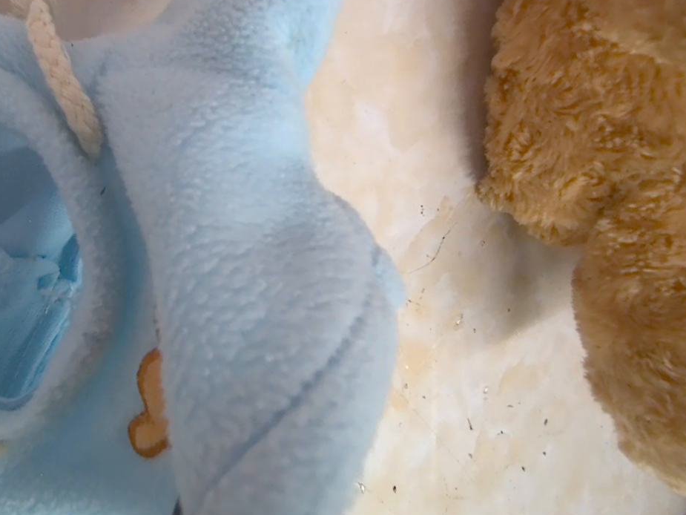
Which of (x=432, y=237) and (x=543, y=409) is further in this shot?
(x=543, y=409)

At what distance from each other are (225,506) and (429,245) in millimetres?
184

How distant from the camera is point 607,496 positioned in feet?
1.18

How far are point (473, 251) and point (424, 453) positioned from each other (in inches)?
3.49

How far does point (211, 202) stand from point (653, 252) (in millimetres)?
189

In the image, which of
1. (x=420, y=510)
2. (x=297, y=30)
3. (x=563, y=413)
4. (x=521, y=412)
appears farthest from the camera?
(x=563, y=413)

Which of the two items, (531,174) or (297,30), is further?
(531,174)

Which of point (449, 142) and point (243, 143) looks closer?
point (243, 143)

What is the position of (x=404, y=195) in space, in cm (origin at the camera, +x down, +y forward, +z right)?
(-2.6, 22.2, 2.4)

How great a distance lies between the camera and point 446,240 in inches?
9.52

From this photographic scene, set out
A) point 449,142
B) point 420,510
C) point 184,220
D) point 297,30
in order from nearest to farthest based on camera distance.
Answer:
1. point 184,220
2. point 297,30
3. point 449,142
4. point 420,510

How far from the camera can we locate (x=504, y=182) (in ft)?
0.76

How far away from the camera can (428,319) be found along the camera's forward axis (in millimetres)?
242

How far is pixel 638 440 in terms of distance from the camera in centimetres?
23.5

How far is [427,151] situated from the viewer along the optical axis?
0.747 ft

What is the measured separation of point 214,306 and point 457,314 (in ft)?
0.65

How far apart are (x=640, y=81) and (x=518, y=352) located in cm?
13.7

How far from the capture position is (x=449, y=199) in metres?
0.24

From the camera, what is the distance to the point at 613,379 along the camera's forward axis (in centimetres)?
23.4

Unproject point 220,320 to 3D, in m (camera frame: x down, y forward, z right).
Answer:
(0.008, 0.069, -0.017)

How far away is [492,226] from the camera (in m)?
0.26

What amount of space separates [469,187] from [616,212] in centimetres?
5.5

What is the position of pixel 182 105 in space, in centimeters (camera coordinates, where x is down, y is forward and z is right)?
(-2.4, 7.9, -2.7)
